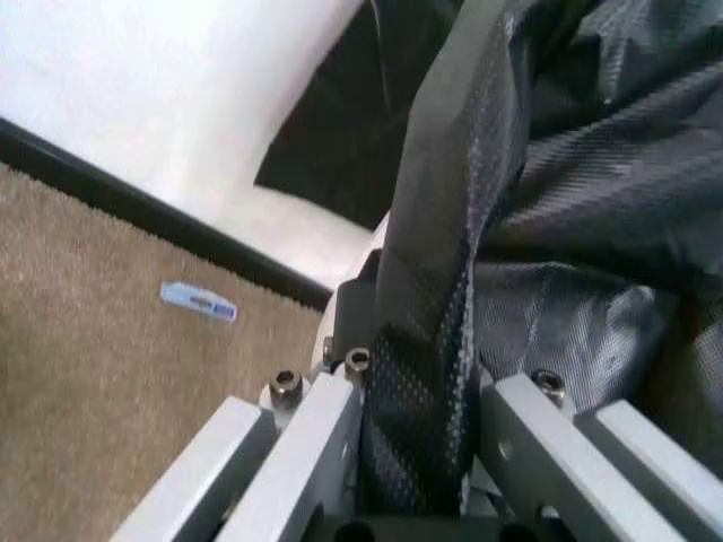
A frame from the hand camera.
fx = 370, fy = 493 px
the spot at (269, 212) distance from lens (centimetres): 49.5
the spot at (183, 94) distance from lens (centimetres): 36.4
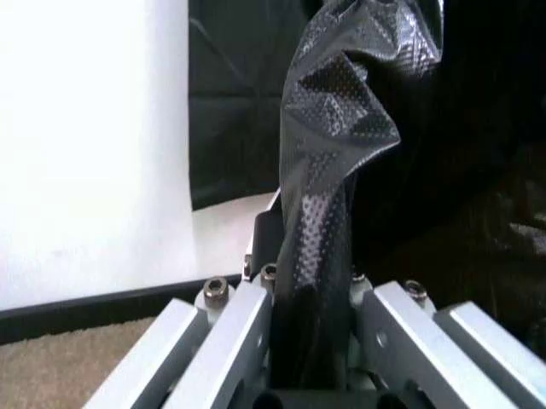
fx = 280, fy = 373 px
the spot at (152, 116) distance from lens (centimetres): 36.2
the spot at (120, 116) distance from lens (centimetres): 34.9
